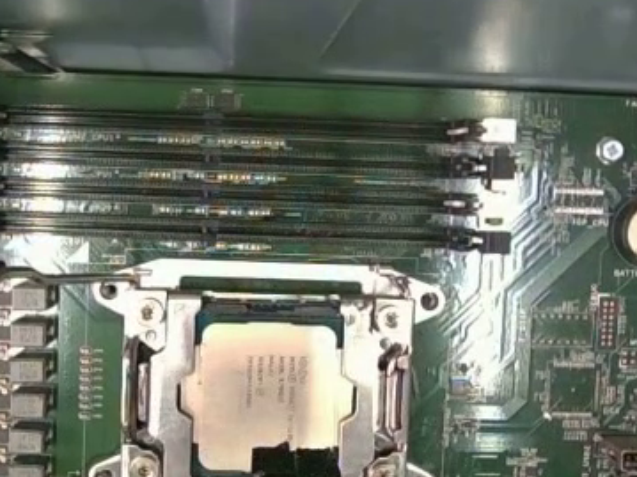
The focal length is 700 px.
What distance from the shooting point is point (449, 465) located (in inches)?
8.74

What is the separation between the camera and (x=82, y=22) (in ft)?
0.500

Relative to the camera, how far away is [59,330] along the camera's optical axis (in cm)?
20.4

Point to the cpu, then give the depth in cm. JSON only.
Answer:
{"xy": [265, 385], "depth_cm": 20.5}

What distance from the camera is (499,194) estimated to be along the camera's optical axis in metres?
0.201

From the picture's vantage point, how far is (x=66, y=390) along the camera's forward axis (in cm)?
20.6

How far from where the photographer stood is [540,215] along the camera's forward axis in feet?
0.719

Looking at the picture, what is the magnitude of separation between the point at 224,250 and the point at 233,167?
0.025 m

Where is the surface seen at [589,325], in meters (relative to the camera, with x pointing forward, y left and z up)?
(0.224, -0.083, -0.026)

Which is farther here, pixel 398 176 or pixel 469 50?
pixel 398 176

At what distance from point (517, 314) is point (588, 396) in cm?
3.4

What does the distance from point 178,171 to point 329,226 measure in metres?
0.047

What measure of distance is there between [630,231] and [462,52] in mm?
84

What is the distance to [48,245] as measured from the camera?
0.663 ft

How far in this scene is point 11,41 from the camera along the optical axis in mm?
177

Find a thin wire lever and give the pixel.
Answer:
[39, 279]

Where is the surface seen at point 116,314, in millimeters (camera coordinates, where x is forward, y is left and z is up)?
(206, 60, -23)
